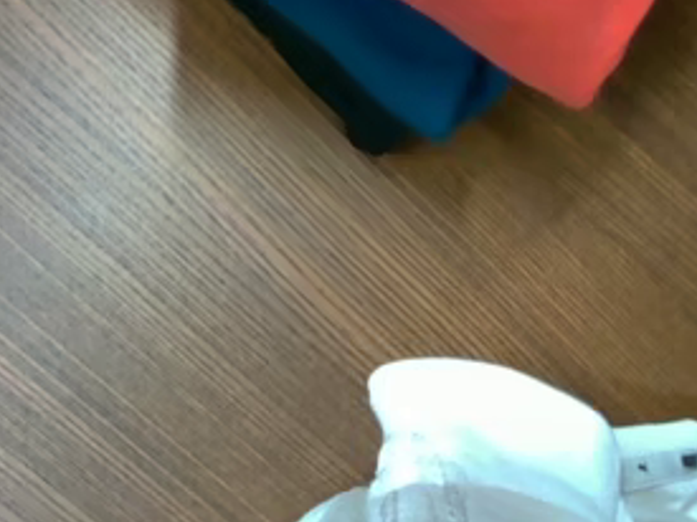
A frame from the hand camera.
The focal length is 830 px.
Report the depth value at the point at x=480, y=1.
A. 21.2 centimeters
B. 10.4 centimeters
A

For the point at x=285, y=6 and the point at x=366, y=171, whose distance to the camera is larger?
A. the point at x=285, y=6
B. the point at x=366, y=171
B

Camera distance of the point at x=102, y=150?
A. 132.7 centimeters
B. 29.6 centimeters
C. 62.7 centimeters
B

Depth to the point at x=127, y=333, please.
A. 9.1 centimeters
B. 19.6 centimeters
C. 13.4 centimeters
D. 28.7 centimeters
D

